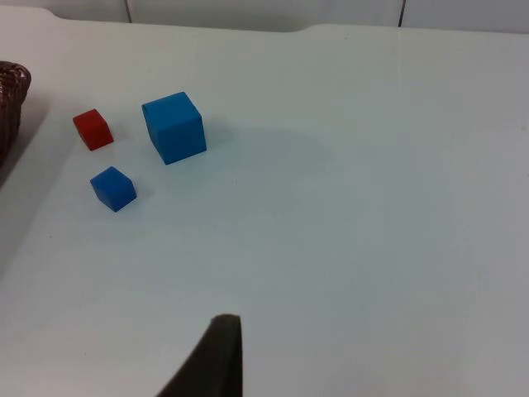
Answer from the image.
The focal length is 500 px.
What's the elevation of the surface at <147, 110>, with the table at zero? 5.3 centimeters
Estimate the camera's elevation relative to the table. 38.1 centimeters
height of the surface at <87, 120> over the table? 2.9 centimeters
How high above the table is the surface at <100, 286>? 0.0 centimeters
